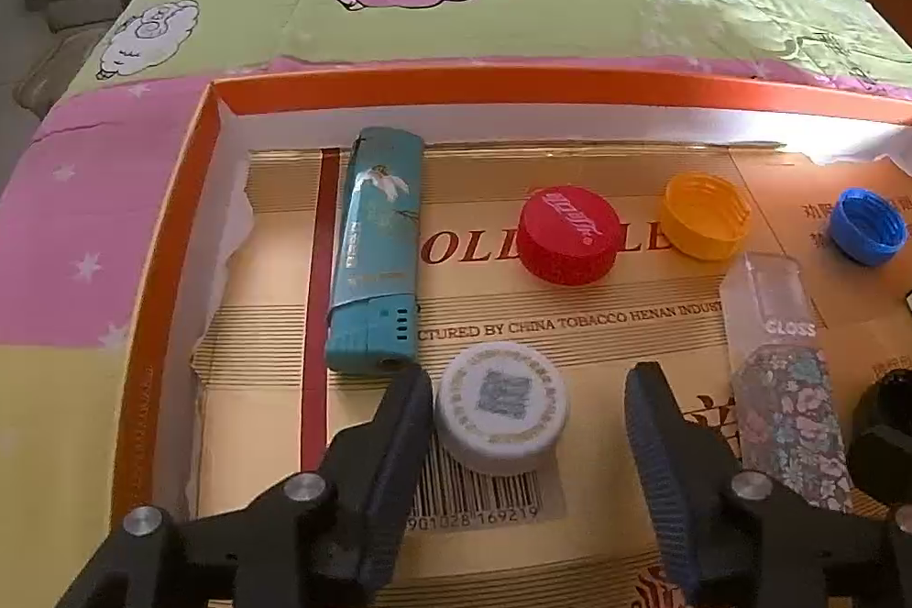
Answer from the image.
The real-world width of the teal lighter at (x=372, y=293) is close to 0.8 inches.
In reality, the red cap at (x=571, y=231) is 1.2 inches wide.
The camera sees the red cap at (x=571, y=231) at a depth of 6.2 inches.
